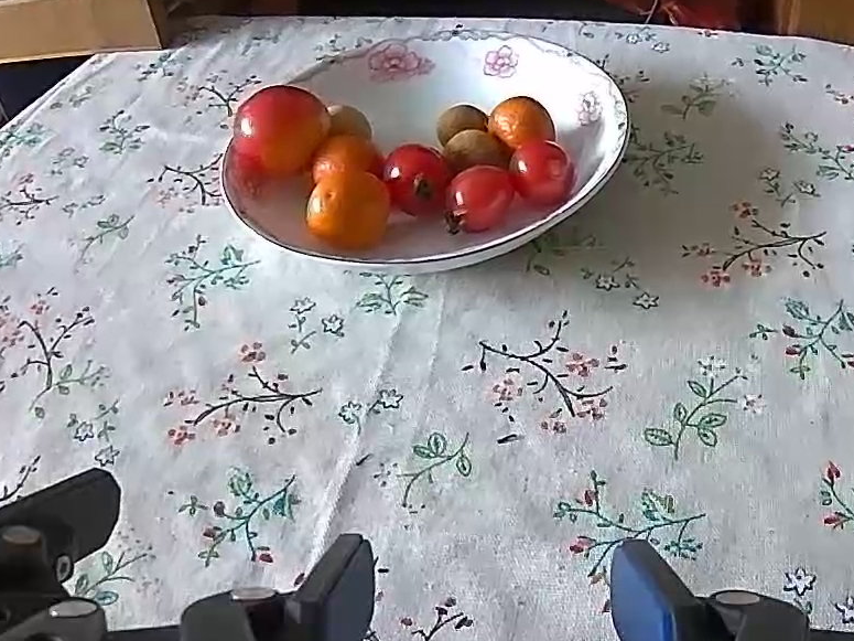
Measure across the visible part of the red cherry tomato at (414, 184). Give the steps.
Physical size ≈ 3.0 cm
Edge pixels: (409, 214), (422, 145)
Size in the image = √((422 − 409)² + (214 − 145)²) = 70 px
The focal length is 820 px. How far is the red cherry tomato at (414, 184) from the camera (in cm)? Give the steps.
Distance from the camera = focal length × physical size ÷ size in the image = 820 × 3.0 ÷ 70 = 35.1 cm
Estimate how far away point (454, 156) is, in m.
0.346
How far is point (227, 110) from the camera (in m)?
0.447
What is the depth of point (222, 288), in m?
0.345
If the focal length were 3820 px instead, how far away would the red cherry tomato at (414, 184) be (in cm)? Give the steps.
Distance from the camera = focal length × physical size ÷ size in the image = 3820 × 3.0 ÷ 70 = 163.7 cm
